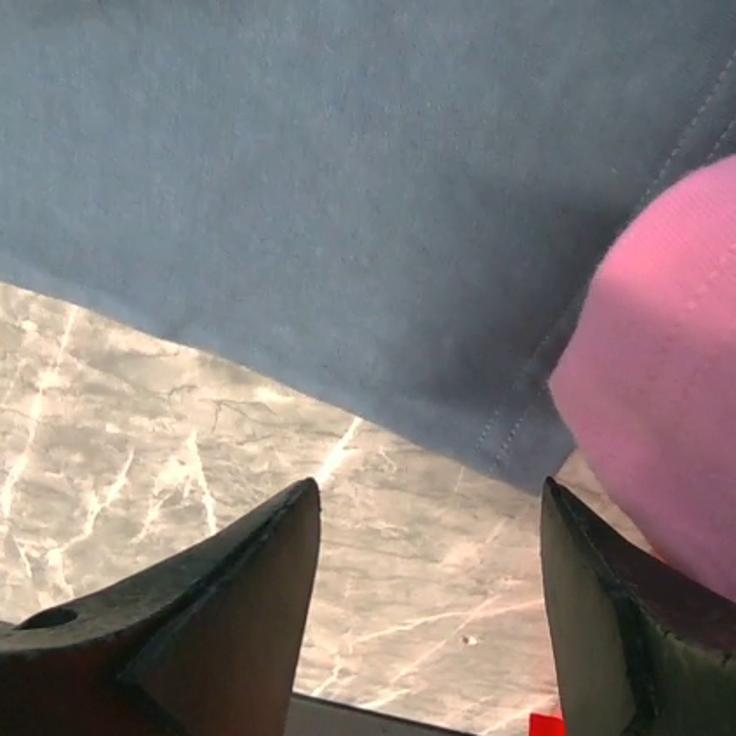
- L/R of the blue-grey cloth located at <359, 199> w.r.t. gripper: left
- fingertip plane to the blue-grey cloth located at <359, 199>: 47 millimeters
